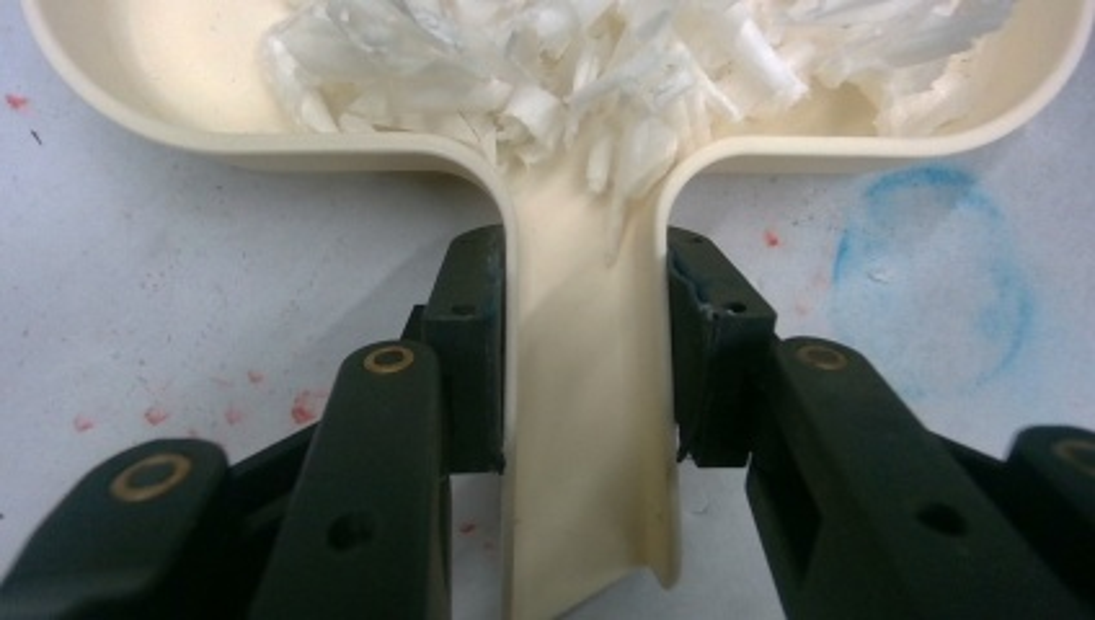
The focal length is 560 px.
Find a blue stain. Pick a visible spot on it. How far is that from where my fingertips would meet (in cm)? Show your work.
Where the fingertips would meet: at (572, 286), depth ≈ 10.8 cm
Blue stain: at (933, 300), depth ≈ 11.9 cm
Ahead = object depth - fingertip depth = 11.9 - 10.8 = 1.1 cm
Right of the fingertips ≈ 7.8 cm
Down from the fingertips ≈ 0.3 cm
Total distance = √(ahead² + right² + down²) = √(1.1² + 7.8² + 0.3²) = 7.9 cm
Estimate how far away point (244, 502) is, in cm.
6.5
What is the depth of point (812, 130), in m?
0.10
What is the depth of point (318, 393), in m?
0.11
